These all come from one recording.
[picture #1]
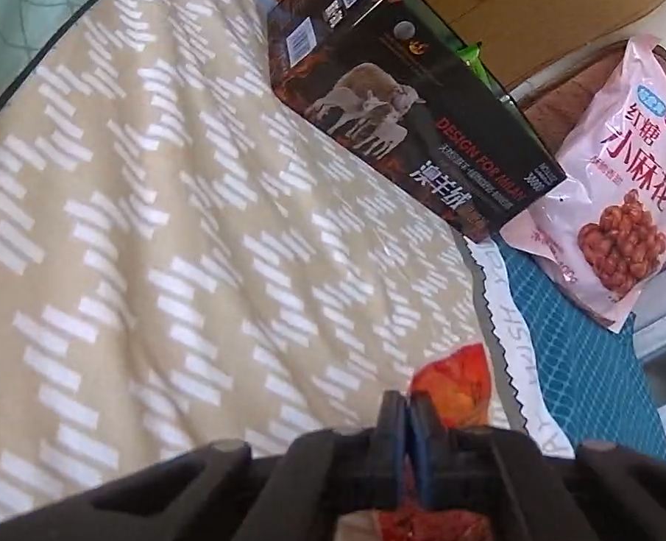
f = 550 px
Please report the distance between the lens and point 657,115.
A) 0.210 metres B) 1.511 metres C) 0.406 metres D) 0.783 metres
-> C
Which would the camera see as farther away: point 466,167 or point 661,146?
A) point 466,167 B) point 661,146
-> B
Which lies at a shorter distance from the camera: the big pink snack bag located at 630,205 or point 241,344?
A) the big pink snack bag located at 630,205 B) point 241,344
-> B
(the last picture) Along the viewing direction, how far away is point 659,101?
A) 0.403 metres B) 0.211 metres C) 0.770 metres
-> A
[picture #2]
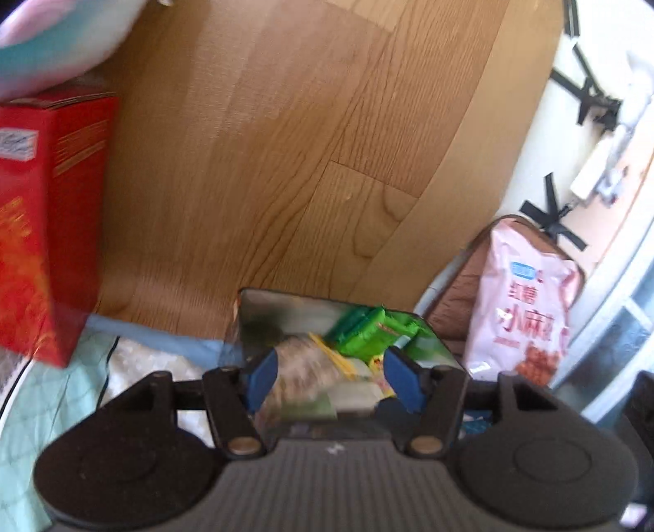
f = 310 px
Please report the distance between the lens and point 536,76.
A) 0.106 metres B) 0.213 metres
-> B
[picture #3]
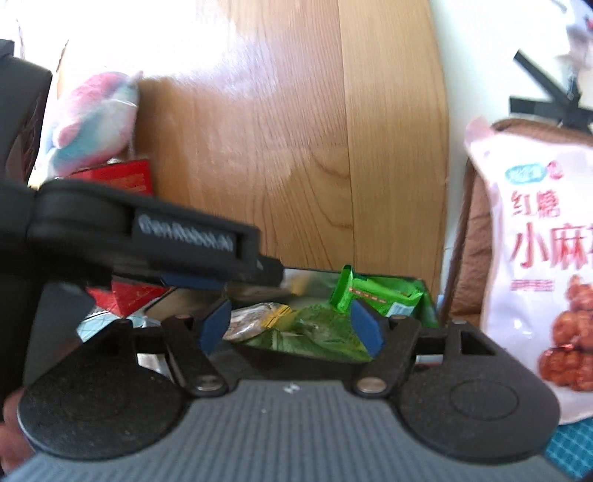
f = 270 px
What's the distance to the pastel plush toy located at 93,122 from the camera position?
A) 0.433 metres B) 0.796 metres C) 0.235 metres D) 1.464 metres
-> C
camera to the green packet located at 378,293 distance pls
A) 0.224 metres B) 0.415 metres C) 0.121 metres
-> A
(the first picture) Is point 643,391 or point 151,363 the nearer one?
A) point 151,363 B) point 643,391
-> A
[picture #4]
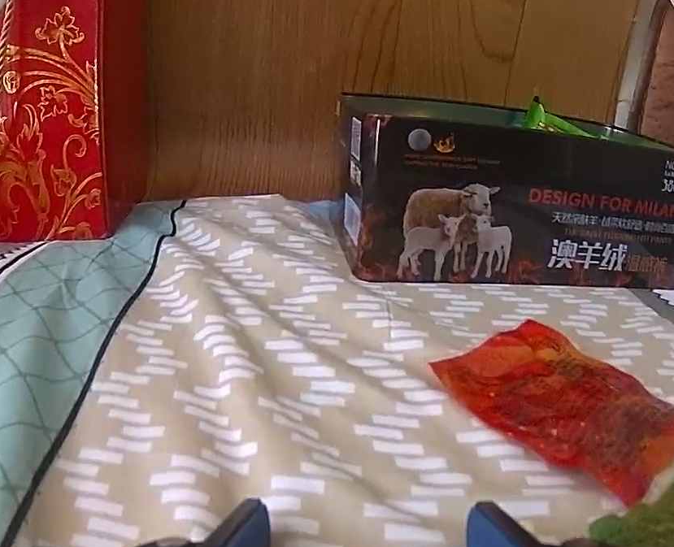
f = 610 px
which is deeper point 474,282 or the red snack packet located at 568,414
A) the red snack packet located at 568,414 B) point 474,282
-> B
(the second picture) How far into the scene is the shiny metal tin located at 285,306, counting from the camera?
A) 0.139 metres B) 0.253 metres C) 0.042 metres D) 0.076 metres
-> B
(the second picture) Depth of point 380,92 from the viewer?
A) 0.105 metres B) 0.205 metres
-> B
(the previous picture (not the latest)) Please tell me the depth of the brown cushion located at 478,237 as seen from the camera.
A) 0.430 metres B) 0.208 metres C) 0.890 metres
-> B
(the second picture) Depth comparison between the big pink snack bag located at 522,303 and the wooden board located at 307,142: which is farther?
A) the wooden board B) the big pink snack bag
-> B
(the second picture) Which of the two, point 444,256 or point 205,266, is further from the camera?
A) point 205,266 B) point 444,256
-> B
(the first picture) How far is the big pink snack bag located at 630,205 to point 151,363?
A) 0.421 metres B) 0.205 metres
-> A
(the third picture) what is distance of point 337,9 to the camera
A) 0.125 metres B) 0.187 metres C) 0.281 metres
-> B
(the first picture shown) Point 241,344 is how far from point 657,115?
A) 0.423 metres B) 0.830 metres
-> A
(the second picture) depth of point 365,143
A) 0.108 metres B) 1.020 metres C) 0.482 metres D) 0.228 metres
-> D
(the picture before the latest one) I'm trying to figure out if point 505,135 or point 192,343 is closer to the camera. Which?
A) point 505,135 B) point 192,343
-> B
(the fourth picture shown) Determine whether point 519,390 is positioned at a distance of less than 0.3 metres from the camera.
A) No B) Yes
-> B
